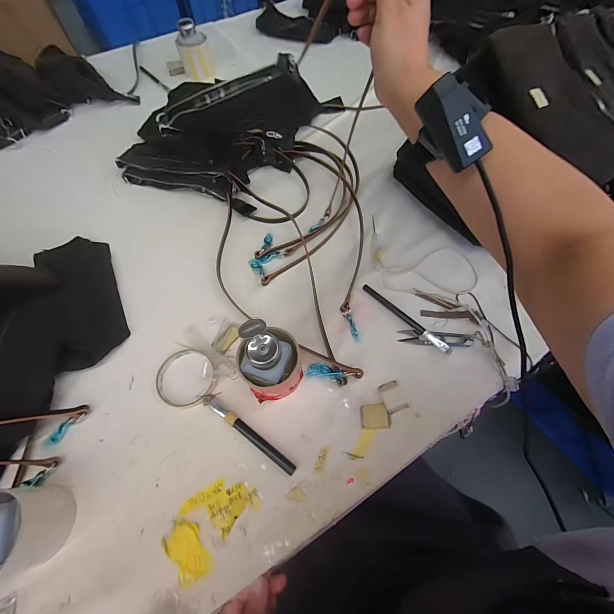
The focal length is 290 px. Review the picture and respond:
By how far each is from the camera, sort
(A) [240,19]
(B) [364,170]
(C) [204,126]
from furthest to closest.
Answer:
(A) [240,19]
(B) [364,170]
(C) [204,126]

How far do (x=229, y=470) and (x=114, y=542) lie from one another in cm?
14.3

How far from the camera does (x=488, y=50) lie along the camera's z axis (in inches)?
15.61

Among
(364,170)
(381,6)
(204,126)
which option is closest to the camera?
(381,6)

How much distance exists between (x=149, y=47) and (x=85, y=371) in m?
0.978

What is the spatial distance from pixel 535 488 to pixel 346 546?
0.700m

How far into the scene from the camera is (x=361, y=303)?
45.6 centimetres

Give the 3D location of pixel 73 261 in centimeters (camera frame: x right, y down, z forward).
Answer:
(-40.4, -7.8, 50.3)

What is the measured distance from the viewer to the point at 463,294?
18.21 inches

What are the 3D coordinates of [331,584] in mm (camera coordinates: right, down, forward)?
(36, 404, 423)

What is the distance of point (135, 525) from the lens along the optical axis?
0.339 metres

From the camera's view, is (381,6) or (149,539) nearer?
(381,6)

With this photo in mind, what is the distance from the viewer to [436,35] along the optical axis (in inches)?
34.98

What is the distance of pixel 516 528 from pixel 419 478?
0.719m

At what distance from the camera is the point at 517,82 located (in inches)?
14.57

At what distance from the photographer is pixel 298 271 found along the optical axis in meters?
0.475

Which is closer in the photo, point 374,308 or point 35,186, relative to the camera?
point 374,308

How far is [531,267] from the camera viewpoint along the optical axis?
258 millimetres

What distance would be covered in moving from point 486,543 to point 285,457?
328 millimetres

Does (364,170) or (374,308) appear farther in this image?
(364,170)

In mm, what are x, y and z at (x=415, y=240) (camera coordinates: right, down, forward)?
(192, -118, 515)

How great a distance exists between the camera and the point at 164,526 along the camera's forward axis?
1.109 ft

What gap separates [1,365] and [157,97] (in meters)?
0.729
